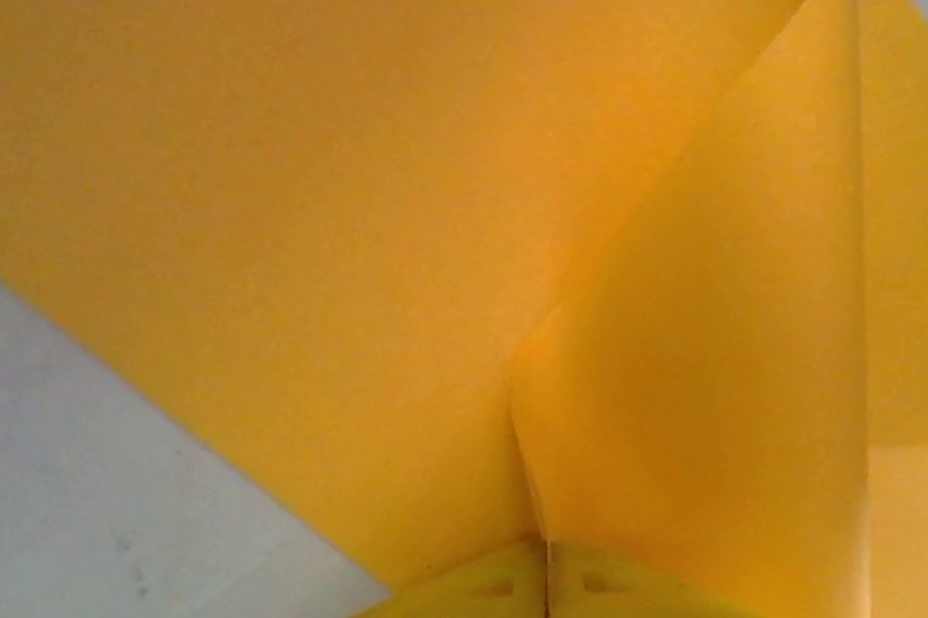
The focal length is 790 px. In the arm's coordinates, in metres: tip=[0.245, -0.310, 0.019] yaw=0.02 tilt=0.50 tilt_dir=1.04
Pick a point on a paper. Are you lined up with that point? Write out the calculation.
Paper: pixel (337, 111)
Going straight down, the gripper lands at: (542, 575)
Gap right in the picture ≈ -0.023 m
Gap up in the picture ≈ 0.055 m
Picture right, in the arm's axes = (cos(yaw), sin(yaw)) = (cos(0.02), sin(0.02)) = (1.000, 0.020)
Picture up, in the arm's axes = (-sin(yaw), cos(yaw)) = (-0.020, 1.000)
Move = gap right · picture right + gap up · picture up = -0.023 · (1.000, 0.020) + 0.055 · (-0.020, 1.000) = (-0.024, 0.055) m
New position = tip + move = (0.245, -0.310) + (-0.024, 0.055) = (0.221, -0.255) m
Distance to move = √((-0.024)² + 0.055²) = 0.060 m
Lined up (within 0.02 m)? 0.060 ≥ 0.02, so no
